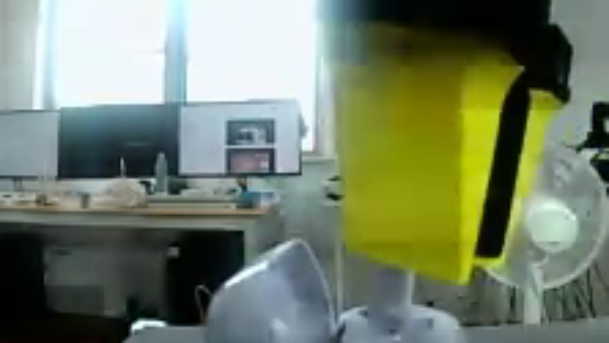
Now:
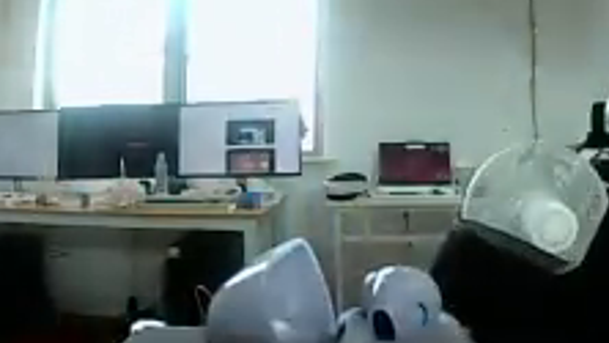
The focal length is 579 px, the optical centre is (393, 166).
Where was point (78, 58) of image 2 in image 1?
[78, 58]
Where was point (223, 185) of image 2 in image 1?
[223, 185]
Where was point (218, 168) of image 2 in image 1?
[218, 168]
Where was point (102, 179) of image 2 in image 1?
[103, 179]
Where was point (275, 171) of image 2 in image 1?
[275, 171]
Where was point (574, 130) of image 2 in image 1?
[575, 129]
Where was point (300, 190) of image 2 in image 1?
[300, 190]
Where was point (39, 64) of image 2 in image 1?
[39, 64]
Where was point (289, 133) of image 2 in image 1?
[289, 132]
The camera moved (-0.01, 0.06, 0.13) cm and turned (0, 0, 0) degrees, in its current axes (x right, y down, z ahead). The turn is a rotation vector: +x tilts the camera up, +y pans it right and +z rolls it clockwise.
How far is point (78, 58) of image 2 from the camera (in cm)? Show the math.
Same point in image 1: (78, 58)
Lens distortion: too large to triangulate
Depth: about 281.1 cm
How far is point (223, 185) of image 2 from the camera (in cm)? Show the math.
Same point in image 1: (223, 185)
Lens distortion: small
With the camera's turn undone = (223, 185) rotated by (0, 0, 0) degrees = (223, 185)
Disparity in x = 223 - 223 = 0 px, too small to triangulate
Depth: about 245.6 cm
